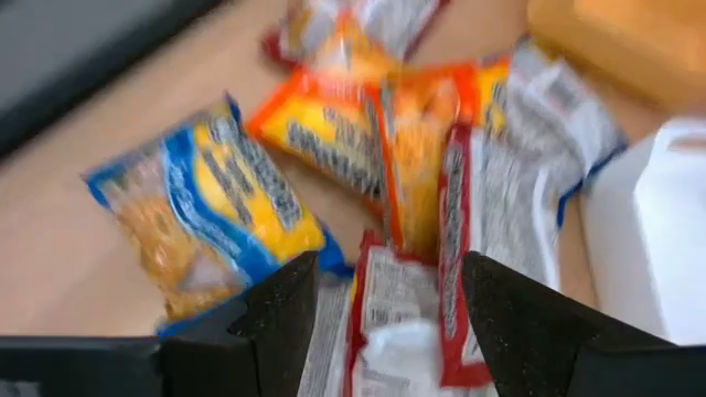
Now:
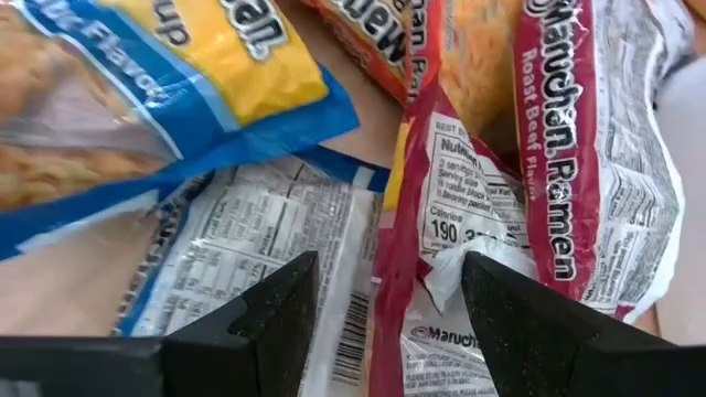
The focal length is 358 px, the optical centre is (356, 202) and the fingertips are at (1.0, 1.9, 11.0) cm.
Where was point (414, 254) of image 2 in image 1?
[358, 332]
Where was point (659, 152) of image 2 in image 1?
[538, 255]
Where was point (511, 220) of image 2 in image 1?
[426, 303]
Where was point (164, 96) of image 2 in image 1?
[243, 254]
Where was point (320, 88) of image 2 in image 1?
[322, 240]
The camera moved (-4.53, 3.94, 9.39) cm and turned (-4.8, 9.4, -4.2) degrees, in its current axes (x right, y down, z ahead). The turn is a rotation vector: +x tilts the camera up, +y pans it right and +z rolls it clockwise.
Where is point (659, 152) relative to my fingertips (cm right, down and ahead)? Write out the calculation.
Same point in image 1: (538, 255)
Lens distortion: small
Without the rotation = (538, 255) rotated by (4.8, -9.4, 4.2) degrees = (465, 232)
Parallax in x = 465 - 659 = -194 px
Pixels from centre = 465 - 356 = 109 px
Depth = (focal length × move right - pixels from centre × move ahead) / parallax = (358 × (-4.53) - 109 × 9.39) / (-194) = (-1621.74 - 1023.51) / (-194) = -2645.25 / (-194) = 13.6 cm
Right of the camera ≈ 11.7 cm
Down from the camera ≈ -1.9 cm
Offset = (right, down, depth) - fingertips = (11.7, -1.9, 13.6) - (1.0, 1.9, 11.0) = (10.7, -3.8, 2.6) cm
Between the fingers? no
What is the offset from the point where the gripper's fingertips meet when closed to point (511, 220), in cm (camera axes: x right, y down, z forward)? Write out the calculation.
Same point in image 1: (426, 303)
Lens distortion: small
Without the rotation = (426, 303) rotated by (4.8, -9.4, 4.2) degrees = (359, 272)
Parallax in x = 359 - 511 = -152 px
Pixels from centre = 359 - 356 = 3 px
Depth = (focal length × move right - pixels from centre × move ahead) / parallax = (358 × (-4.53) - 3 × 9.39) / (-152) = (-1621.74 - 28.17) / (-152) = -1649.91 / (-152) = 10.9 cm
Right of the camera = (x - centre x) × depth / focal length = (511 - 356) × 10.9 / 358 = 4.7 cm
Down from the camera = (y - centre y) × depth / focal length = (220 - 202) × 10.9 / 358 = 0.5 cm
Offset = (right, down, depth) - fingertips = (4.7, 0.5, 10.9) - (1.0, 1.9, 11.0) = (3.7, -1.4, -0.1) cm
Between the fingers? maybe
